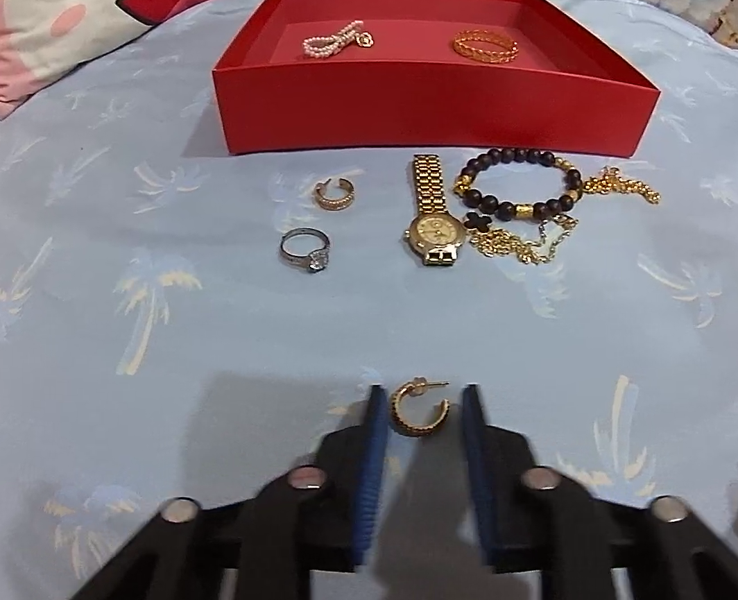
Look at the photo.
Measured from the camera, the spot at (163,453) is 4.7 inches away.
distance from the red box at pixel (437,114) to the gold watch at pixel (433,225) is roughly 2.7 inches
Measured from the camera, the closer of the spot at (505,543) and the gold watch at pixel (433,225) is the spot at (505,543).
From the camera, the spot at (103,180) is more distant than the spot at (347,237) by 1.2 inches.
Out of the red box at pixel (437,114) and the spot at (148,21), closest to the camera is the red box at pixel (437,114).
